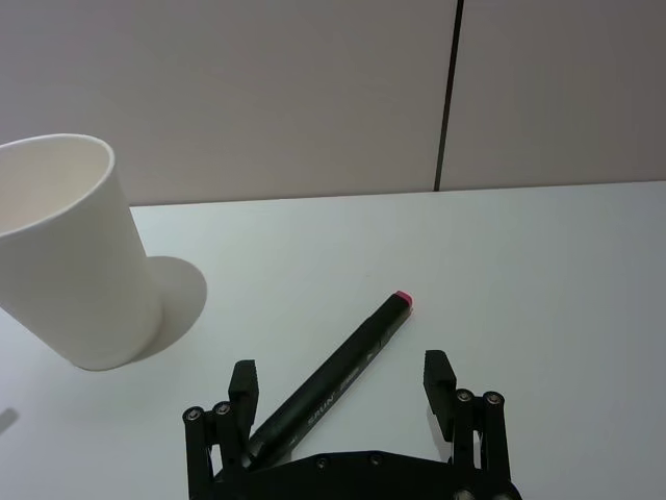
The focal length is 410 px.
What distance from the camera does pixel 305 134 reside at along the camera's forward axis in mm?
320

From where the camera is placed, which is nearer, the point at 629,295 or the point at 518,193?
the point at 629,295

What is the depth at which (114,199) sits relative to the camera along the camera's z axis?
7.81 inches

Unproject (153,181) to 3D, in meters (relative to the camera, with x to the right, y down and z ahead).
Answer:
(-0.152, -0.059, 0.350)

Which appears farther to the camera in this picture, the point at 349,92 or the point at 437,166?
the point at 437,166

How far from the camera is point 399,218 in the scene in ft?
1.098

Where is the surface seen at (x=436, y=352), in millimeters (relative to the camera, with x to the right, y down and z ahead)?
(44, 42, 171)

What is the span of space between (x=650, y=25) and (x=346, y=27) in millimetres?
197

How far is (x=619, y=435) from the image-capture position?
206 mm

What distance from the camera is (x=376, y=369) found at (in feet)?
0.793

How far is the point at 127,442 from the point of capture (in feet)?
0.718

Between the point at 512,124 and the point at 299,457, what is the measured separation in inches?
10.86

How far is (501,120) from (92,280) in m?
0.294

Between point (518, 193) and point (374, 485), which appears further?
point (518, 193)

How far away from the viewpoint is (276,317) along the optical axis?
0.891 feet

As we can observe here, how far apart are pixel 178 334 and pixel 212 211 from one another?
0.126 metres

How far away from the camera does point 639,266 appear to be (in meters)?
0.286
